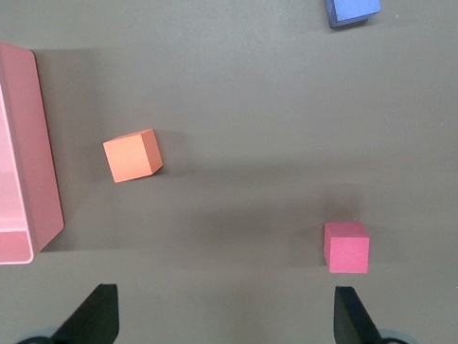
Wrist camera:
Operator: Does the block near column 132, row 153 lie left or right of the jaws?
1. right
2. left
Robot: 2
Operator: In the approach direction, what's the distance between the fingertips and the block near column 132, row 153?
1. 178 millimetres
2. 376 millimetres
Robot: 2
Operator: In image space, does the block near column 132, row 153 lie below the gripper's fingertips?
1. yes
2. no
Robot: 2
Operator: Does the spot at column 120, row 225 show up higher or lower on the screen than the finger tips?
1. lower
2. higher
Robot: 2
